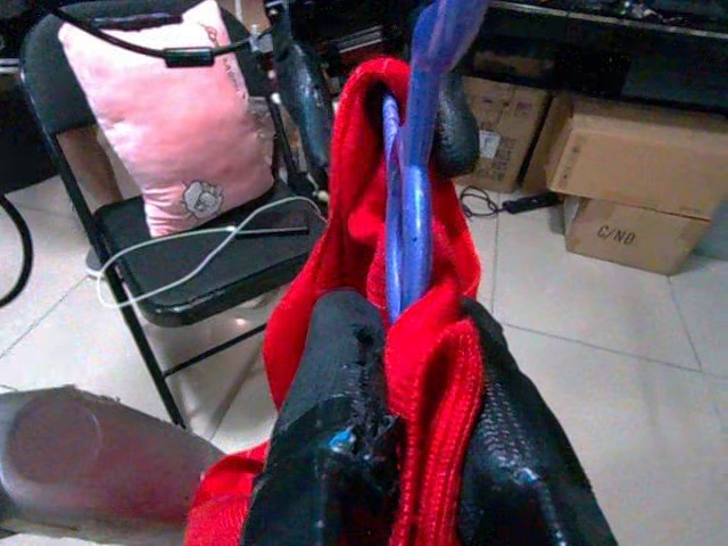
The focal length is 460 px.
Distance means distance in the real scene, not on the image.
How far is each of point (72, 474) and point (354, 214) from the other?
0.266 m

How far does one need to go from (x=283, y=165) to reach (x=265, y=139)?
9.2cm

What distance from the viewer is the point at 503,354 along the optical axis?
67 millimetres

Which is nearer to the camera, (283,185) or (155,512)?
(155,512)

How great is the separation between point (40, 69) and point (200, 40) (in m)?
0.260

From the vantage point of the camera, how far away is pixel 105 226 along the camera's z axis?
2.808 ft

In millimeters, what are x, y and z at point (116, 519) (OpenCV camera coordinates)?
(-156, 157, 283)

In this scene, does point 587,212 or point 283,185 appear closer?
point 283,185

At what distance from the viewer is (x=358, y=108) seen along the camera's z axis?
3.69 inches

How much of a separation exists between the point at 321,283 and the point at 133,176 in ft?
2.699

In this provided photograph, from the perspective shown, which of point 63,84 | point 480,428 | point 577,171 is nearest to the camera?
point 480,428

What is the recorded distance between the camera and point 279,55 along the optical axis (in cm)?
17.9

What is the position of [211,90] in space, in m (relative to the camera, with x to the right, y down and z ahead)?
(-0.274, -0.310, 0.801)

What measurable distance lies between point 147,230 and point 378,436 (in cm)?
90.8

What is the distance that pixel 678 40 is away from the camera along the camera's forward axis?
101.1 cm

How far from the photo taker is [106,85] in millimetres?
734

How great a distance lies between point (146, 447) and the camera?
0.312 m

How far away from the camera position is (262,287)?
2.604 ft

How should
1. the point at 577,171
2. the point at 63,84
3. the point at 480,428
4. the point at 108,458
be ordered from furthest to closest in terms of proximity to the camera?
the point at 577,171
the point at 63,84
the point at 108,458
the point at 480,428

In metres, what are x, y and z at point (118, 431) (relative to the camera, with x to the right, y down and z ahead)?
(-0.162, 0.108, 0.297)

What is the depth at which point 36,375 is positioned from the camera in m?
1.023

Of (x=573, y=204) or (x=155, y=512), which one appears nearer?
(x=155, y=512)

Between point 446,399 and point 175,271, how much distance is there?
0.810 m
